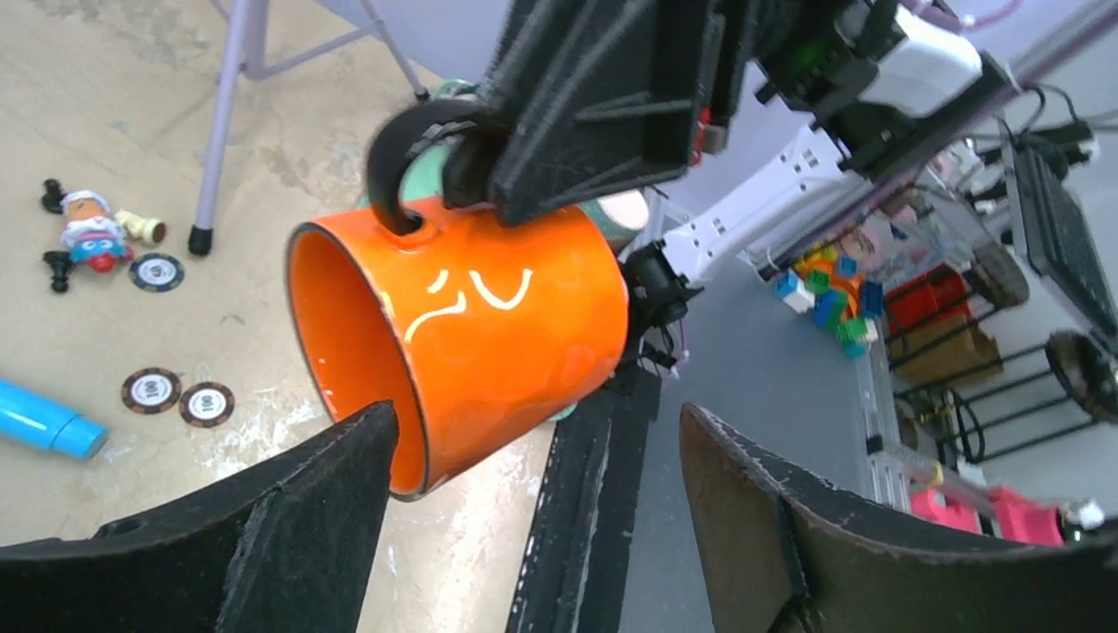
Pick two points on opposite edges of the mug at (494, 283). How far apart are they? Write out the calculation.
True size ≈ 11.6 cm
Opposite edges: (317, 386), (594, 226)
Size in the image = √((594 − 317)² + (386 − 226)²) = 320 px
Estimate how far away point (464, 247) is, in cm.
15.9
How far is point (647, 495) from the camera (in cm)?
63.7
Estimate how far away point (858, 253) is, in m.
1.024
